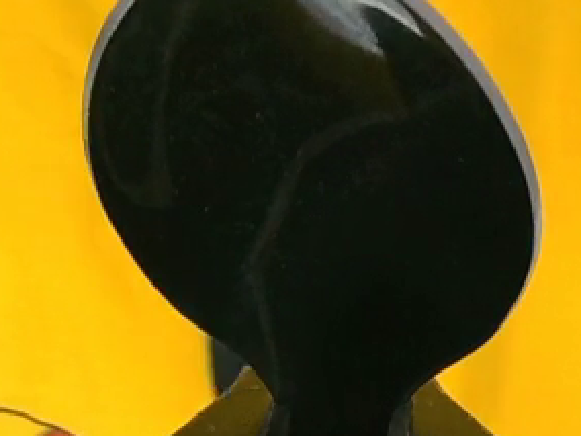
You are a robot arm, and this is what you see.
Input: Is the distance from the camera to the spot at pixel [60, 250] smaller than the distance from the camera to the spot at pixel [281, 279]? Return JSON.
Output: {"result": false}
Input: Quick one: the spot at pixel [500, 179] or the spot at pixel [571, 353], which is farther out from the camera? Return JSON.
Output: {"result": "spot at pixel [571, 353]"}
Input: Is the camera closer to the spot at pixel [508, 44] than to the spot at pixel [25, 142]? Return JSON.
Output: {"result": true}
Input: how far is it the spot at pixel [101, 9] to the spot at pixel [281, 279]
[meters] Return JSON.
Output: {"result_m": 0.141}
